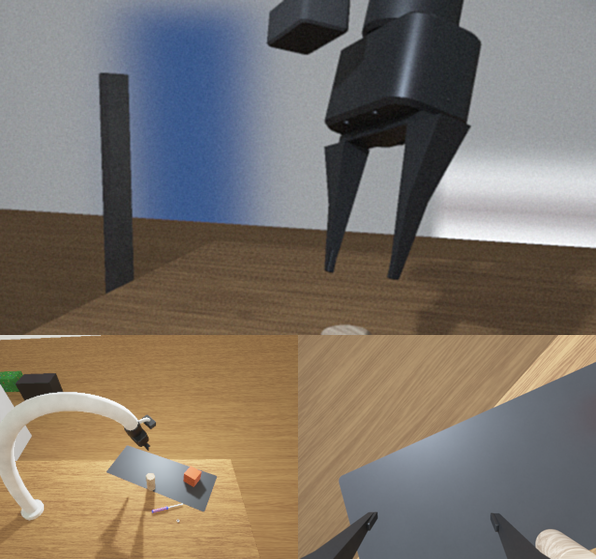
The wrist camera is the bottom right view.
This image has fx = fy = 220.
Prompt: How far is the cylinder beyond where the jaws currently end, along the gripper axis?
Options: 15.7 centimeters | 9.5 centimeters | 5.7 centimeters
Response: 5.7 centimeters

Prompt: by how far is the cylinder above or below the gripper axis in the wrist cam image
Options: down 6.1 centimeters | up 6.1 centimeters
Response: down 6.1 centimeters

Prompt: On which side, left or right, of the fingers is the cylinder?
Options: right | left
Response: right

